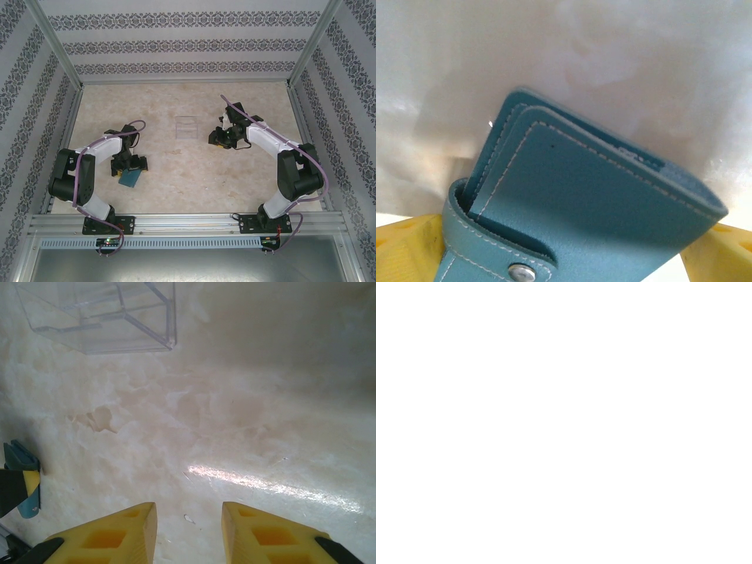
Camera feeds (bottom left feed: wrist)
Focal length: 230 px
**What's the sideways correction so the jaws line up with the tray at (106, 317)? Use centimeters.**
6.9cm left

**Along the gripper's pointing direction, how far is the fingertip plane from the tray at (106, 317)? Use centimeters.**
14.7cm

